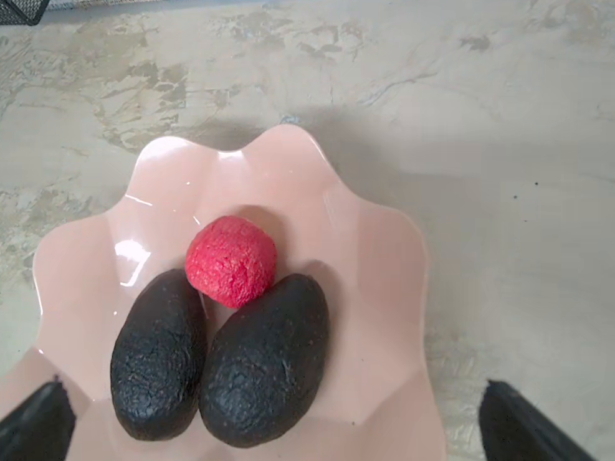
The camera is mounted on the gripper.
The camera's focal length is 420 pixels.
Is the avocado at (266, 357) nearer the camera than the red fruit, or is it the reverse?
A. the avocado
B. the red fruit
=> A
The avocado at (266, 357): how wide?
A. 113 mm
B. 32 mm
C. 60 mm
D. 17 mm
=> C
Find the real distance, not the image one, between the red fruit at (233, 250) and the avocado at (266, 357).
A. 28 mm
B. 59 mm
=> B
